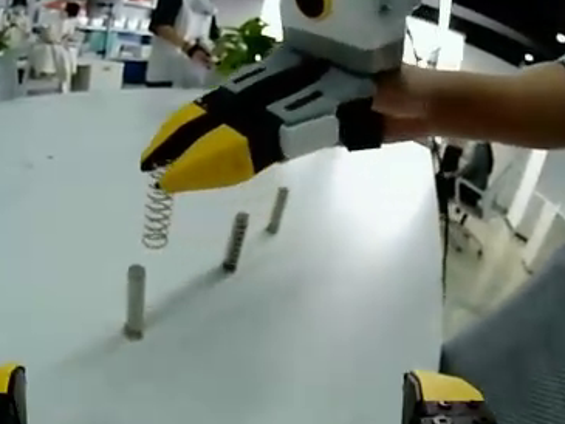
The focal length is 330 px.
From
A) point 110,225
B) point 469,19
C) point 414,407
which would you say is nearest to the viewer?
point 414,407

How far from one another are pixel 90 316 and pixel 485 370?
33.4 cm

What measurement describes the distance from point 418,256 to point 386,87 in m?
0.327

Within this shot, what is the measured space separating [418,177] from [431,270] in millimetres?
623

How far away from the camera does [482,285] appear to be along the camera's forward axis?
93.57 inches

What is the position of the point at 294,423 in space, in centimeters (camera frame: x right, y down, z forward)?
(1.3, 13.3, 17.8)

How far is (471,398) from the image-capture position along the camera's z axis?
0.283ft

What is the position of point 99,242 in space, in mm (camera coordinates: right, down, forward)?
(-176, 29, 282)

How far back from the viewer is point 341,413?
7.56 inches

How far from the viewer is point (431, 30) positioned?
13.413ft

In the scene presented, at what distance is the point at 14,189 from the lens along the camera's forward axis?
31.2 cm

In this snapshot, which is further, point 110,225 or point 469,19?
point 469,19

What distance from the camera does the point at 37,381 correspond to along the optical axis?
5.44 inches

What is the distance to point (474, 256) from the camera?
2896 millimetres

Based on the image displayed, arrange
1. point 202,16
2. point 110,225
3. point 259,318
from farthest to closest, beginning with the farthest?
point 202,16
point 110,225
point 259,318

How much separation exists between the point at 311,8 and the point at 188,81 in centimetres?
153.0

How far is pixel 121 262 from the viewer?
0.877 ft

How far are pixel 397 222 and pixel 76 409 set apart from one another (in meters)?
0.531

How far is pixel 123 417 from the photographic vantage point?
0.145 meters

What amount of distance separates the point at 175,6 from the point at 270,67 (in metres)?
1.597

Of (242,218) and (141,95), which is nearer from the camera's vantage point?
(242,218)

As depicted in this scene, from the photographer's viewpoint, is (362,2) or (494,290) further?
(494,290)

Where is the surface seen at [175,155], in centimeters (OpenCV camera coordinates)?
(-5.9, -3.2, 17.4)
